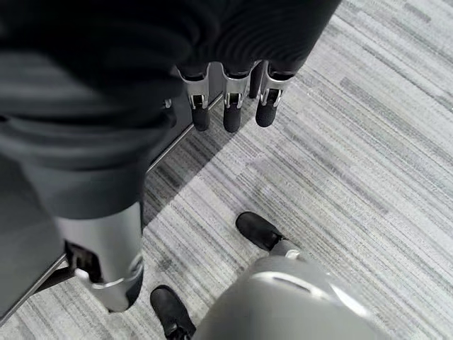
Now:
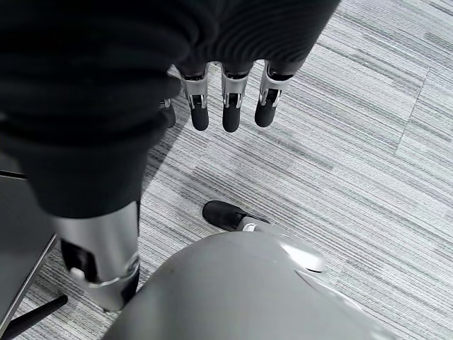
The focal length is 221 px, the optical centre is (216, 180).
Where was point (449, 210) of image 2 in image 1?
out of view
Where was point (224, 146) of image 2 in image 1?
[274, 160]
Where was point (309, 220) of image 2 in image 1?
[346, 259]
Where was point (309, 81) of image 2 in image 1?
[383, 113]
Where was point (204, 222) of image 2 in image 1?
[235, 230]
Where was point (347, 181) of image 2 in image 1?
[399, 230]
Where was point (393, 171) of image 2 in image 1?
[452, 232]
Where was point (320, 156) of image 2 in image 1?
[376, 196]
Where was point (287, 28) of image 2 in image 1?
on the gripper
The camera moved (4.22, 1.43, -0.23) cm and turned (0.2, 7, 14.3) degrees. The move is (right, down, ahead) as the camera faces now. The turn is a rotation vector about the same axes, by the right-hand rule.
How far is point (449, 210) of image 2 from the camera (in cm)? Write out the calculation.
Same point in image 1: out of view, so can't triangulate
Estimated depth: about 58.4 cm
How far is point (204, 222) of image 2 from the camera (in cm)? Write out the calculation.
Same point in image 1: (235, 230)
Lens distortion: small
Corrected for the turn = (235, 230) rotated by (-0.2, -7, -14.3) degrees = (220, 228)
Disparity in x = 220 - 204 = 16 px
Pixels from centre = 220 - 216 = 4 px
Depth = (focal length * move right - pixels from centre * move ahead) / disparity = (221 * 4.22 - 4 * (-0.23)) / 16 = (932.62 - (-0.92)) / 16 = 933.54 / 16 = 58.3 cm
